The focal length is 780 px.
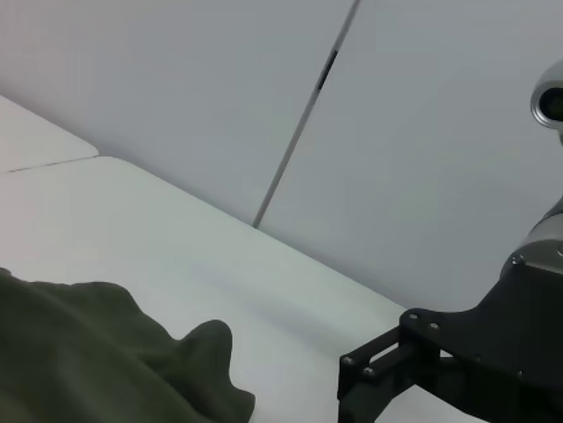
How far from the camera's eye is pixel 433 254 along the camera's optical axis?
743 millimetres

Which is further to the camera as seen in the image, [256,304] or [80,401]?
[256,304]

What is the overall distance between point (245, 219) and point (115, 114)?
17.3 cm

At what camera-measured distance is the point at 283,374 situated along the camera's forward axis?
522mm

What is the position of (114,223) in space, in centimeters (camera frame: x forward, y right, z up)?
(63.3, -13.5, -0.9)

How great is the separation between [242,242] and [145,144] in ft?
0.530

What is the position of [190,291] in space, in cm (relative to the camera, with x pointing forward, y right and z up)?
(57.6, -6.7, -5.9)

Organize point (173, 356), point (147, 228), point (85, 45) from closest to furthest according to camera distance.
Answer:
point (173, 356) → point (147, 228) → point (85, 45)

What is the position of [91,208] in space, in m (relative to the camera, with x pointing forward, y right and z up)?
(0.642, -0.156, 0.002)

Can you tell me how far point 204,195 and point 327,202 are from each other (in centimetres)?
12.6

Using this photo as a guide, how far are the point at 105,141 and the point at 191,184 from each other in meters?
0.103

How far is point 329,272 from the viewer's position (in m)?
0.748

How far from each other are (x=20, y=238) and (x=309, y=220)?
30.9 cm

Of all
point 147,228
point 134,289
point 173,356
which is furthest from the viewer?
point 147,228

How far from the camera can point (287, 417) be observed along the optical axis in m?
0.473

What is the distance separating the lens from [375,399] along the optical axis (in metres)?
0.333

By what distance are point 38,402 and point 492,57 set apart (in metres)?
0.497

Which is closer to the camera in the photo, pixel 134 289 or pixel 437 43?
pixel 134 289

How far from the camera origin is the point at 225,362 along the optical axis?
0.476 metres

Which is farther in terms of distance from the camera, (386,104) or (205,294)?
(386,104)

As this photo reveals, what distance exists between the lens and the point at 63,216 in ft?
1.977

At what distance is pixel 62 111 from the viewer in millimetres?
816

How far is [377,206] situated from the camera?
74.8 cm
